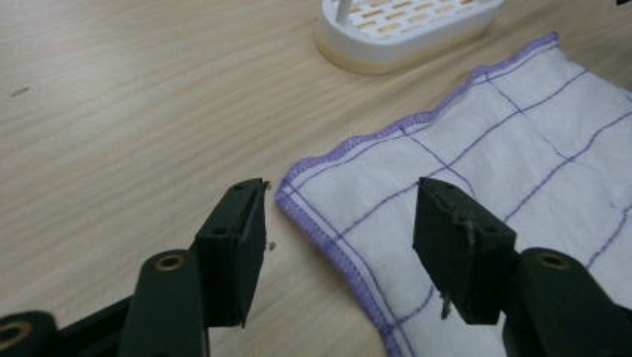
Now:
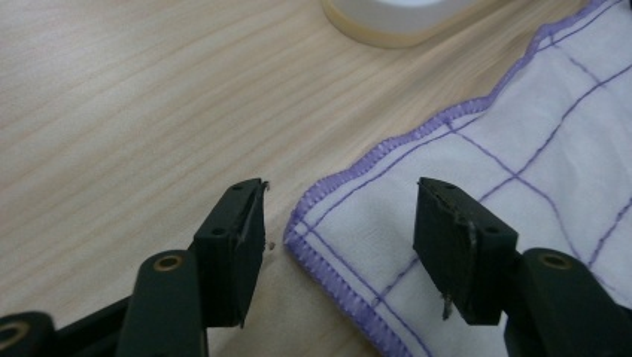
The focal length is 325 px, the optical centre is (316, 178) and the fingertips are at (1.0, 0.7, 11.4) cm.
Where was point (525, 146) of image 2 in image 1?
[456, 147]
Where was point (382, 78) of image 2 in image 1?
[356, 95]
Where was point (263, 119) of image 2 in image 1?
[264, 117]
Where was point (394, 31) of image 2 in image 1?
[367, 62]
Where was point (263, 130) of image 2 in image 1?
[264, 124]
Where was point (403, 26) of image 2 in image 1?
[374, 58]
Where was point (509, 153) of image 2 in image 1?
[444, 151]
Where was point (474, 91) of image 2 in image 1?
[425, 108]
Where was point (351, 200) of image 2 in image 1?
[327, 174]
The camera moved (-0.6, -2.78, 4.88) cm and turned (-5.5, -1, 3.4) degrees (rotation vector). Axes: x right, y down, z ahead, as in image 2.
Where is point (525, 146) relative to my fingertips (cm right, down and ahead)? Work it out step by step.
In image 1: (456, 147)
Lens distortion: small
Corrected for the turn = (456, 147) rotated by (5.5, 1, -3.4) degrees = (462, 106)
Parallax in x = 462 - 525 = -63 px
Pixels from centre = 462 - 316 = 146 px
Depth = (focal length · move right - pixels from centre · move ahead) / parallax = (325 · (-0.6) - 146 · 4.88) / (-63) = (-195 - 712.48) / (-63) = -907.48 / (-63) = 14.4 cm
Right of the camera = (x - centre x) · depth / focal length = (525 - 316) · 14.4 / 325 = 9.3 cm
Down from the camera = (y - centre y) · depth / focal length = (146 - 178) · 14.4 / 325 = -1.4 cm
From the fingertips = (right, down, depth) - fingertips = (9.3, -1.4, 14.4) - (1.0, 0.7, 11.4) = (8.3, -2.1, 3.0) cm
Is that point where the fingertips would close? no
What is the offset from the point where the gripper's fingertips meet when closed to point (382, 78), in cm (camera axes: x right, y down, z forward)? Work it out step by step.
In image 1: (356, 95)
Lens distortion: small
Corrected for the turn = (356, 95) rotated by (5.5, 1, -3.4) degrees = (357, 58)
Parallax in x = 357 - 382 = -25 px
Pixels from centre = 357 - 316 = 41 px
Depth = (focal length · move right - pixels from centre · move ahead) / parallax = (325 · (-0.6) - 41 · 4.88) / (-25) = (-195 - 200.08) / (-25) = -395.08 / (-25) = 15.8 cm
Right of the camera = (x - centre x) · depth / focal length = (382 - 316) · 15.8 / 325 = 3.2 cm
Down from the camera = (y - centre y) · depth / focal length = (78 - 178) · 15.8 / 325 = -4.9 cm
From the fingertips = (right, down, depth) - fingertips = (3.2, -4.9, 15.8) - (1.0, 0.7, 11.4) = (2.2, -5.6, 4.4) cm
Is that point where the fingertips would close? no
